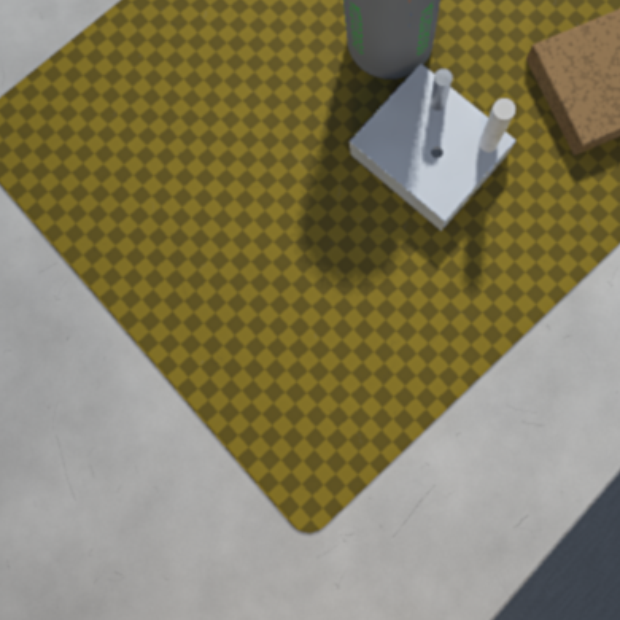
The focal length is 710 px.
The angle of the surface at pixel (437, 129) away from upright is 90 deg.
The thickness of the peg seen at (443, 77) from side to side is 1 centimeter.
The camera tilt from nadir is 8 deg.
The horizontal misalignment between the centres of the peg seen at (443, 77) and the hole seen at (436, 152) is 3 centimeters.
